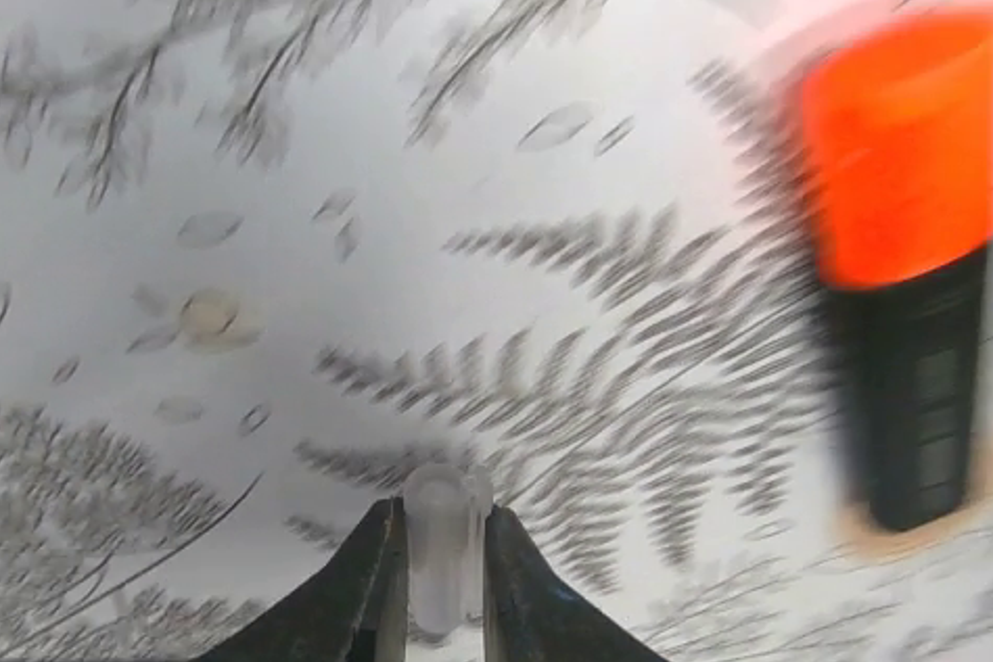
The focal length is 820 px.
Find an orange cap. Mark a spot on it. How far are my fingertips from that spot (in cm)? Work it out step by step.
Where the fingertips would meet: at (444, 522), depth ≈ 14.9 cm
Orange cap: at (908, 117), depth ≈ 11.0 cm
Forward = object depth - fingertip depth = 11.0 - 14.9 = -3.9 cm
Right of the fingertips ≈ 6.3 cm
Down from the fingertips ≈ -5.9 cm
Distance = √(forward² + right² + down²) = √((-3.9)² + 6.3² + (-5.9)²) = 9.5 cm
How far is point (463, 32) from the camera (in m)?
0.11
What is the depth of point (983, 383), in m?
0.14
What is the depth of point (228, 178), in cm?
11.3
